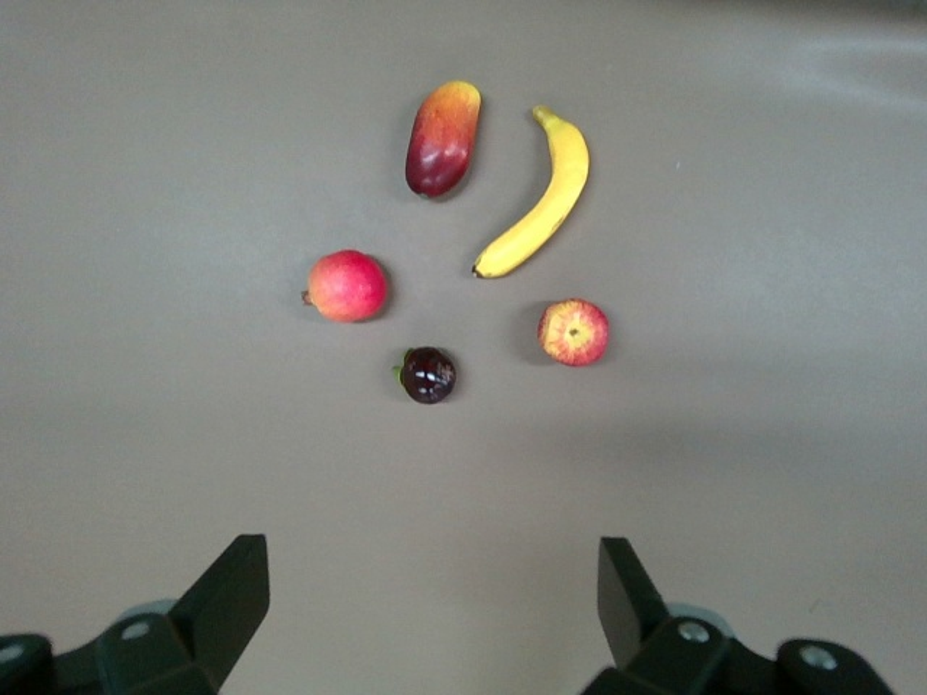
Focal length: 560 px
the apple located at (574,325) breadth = 0.07 m
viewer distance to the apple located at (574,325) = 0.56 m
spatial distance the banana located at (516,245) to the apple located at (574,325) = 0.10 m
